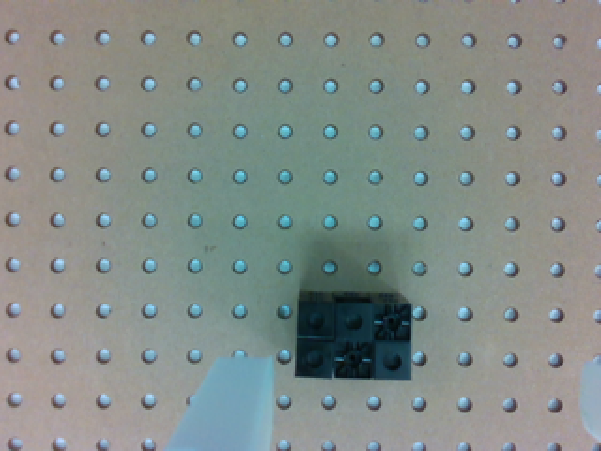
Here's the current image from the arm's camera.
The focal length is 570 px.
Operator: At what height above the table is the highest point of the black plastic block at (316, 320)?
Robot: Its top is 1.5 in up.
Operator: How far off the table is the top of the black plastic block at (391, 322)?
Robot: It reaches 1.5 in.
